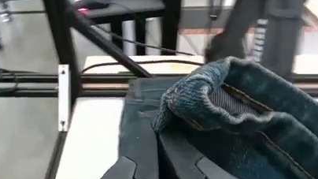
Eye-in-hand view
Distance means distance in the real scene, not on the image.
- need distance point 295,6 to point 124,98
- 44.3 centimetres.
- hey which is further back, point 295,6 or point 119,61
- Point 119,61.
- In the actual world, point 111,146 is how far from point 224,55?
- 30.4 centimetres.
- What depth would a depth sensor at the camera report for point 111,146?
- 53.7 centimetres.
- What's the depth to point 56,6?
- 46.8 centimetres.
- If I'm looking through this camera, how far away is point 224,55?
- 54.8 centimetres.
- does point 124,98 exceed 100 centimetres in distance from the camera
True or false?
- False.
